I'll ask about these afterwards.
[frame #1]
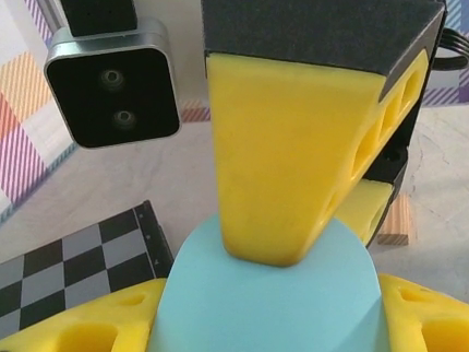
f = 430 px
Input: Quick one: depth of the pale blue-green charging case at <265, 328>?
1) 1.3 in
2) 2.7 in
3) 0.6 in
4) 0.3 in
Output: 2
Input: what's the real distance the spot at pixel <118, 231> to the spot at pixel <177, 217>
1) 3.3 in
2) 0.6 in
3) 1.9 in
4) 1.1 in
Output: 1
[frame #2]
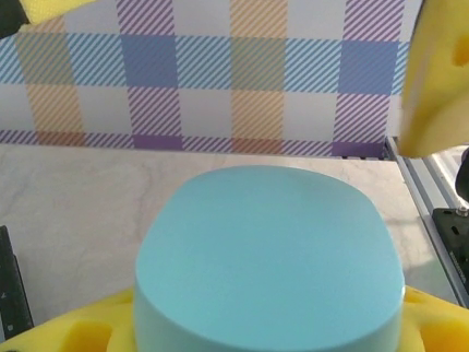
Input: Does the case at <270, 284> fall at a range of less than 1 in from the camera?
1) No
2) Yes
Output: 1
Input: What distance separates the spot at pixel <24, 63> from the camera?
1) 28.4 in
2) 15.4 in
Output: 1
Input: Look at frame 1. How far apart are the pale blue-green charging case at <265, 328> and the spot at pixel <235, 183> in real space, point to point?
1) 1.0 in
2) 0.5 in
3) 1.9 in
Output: 1
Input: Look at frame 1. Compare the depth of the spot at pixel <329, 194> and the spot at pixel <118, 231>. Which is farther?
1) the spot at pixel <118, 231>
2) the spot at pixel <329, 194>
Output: 1
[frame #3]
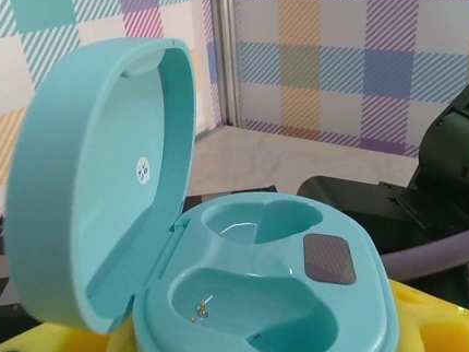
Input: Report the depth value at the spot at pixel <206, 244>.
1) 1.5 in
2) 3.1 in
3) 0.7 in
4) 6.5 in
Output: 2
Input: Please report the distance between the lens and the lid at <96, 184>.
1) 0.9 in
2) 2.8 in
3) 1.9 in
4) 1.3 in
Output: 2
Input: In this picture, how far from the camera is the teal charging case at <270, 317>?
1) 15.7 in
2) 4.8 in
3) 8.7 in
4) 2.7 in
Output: 4
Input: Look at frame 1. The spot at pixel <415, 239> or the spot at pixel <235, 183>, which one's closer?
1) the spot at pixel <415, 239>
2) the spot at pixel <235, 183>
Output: 2
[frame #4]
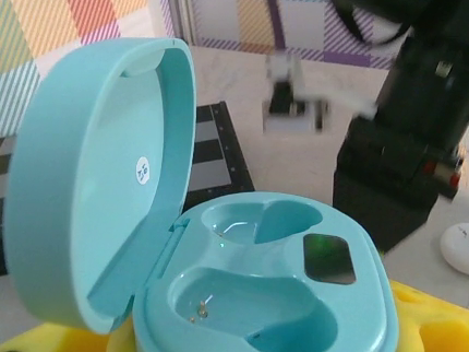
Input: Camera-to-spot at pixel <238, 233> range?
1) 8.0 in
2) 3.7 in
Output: 2
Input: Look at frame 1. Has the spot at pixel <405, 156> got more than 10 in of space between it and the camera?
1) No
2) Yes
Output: 1
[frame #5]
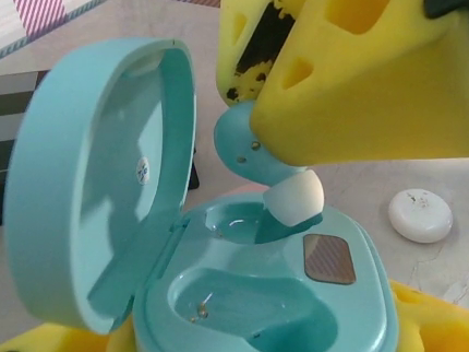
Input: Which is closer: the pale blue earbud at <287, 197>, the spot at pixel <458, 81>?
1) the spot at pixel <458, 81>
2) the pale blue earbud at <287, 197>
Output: 1
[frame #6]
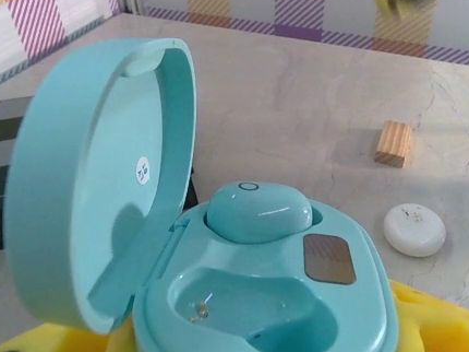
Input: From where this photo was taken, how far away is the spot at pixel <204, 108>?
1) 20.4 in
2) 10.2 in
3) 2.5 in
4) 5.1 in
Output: 1
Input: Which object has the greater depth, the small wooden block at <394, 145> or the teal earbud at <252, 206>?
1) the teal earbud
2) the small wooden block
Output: 2
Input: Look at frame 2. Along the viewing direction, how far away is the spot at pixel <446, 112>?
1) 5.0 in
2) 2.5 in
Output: 2
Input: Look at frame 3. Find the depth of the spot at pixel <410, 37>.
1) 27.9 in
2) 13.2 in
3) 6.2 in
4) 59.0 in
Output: 1
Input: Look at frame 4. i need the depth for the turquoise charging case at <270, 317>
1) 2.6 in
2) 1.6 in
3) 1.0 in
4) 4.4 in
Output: 1
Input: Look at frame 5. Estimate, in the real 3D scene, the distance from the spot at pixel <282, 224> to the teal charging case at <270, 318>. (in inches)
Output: 0.9 in
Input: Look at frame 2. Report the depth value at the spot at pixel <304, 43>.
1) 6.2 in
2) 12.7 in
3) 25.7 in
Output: 3
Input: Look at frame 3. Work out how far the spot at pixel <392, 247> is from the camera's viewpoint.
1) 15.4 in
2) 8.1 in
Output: 2
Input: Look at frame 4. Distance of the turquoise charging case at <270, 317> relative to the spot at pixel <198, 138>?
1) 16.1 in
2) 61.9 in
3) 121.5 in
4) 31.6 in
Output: 1
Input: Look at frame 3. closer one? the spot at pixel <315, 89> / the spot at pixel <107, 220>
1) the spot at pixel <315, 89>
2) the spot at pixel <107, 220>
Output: 2
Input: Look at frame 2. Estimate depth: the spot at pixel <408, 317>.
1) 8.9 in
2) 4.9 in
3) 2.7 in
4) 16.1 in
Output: 3
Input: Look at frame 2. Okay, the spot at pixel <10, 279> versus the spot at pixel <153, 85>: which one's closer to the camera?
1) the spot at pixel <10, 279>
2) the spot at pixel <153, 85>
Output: 1
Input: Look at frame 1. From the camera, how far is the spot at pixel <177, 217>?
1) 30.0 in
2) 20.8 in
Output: 2
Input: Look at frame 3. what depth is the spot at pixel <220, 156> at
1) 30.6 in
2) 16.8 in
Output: 1
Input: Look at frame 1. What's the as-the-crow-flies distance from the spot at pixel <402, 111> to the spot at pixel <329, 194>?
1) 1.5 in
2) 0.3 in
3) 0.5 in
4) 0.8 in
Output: 1
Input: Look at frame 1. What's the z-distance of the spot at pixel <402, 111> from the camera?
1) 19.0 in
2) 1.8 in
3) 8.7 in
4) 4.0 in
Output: 4
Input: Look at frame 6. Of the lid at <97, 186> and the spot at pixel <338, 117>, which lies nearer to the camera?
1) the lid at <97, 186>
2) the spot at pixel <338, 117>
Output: 1
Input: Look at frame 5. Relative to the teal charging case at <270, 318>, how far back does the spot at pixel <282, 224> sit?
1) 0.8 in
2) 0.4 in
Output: 1
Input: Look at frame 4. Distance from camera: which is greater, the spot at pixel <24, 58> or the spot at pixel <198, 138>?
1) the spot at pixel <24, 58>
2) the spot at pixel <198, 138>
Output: 1
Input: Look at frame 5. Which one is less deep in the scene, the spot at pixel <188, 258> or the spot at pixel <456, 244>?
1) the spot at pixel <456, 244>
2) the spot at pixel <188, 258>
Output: 2
